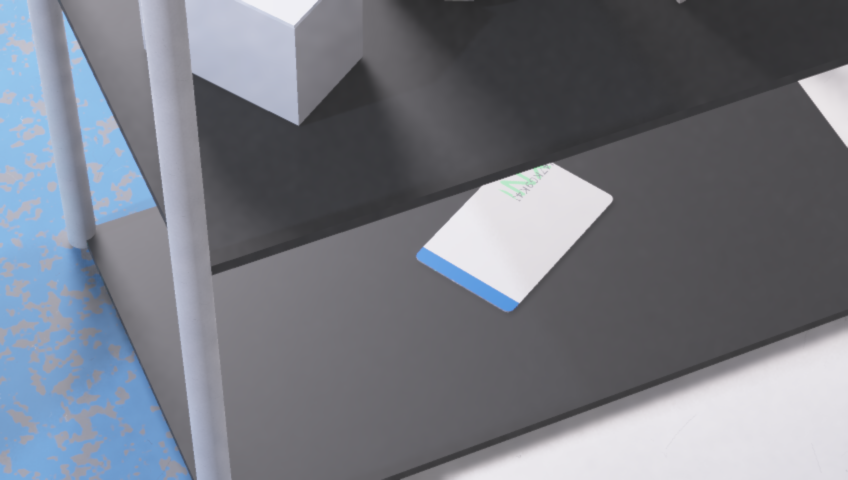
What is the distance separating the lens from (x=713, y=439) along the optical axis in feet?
3.212

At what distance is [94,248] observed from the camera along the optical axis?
103.5 centimetres

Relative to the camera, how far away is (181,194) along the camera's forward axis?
0.756 meters

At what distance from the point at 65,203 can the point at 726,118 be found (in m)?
0.320

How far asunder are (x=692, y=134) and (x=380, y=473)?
246mm

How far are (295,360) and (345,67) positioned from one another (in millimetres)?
185

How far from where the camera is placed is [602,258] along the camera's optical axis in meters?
1.035

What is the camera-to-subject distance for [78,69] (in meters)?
1.113

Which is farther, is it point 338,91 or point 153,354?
point 153,354

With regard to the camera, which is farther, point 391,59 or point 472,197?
point 472,197

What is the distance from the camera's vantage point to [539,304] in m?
1.018

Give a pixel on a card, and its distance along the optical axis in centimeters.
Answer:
(514, 233), 104.3 centimeters

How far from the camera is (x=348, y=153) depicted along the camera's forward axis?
32.92 inches

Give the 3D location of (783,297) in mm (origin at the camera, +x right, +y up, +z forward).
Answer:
(163, -26, 1022)

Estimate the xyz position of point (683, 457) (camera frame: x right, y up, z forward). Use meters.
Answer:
(0.112, -0.094, 0.973)

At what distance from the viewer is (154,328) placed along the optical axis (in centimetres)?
100.6

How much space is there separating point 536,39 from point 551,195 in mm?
192

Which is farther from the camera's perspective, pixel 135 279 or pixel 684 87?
pixel 135 279
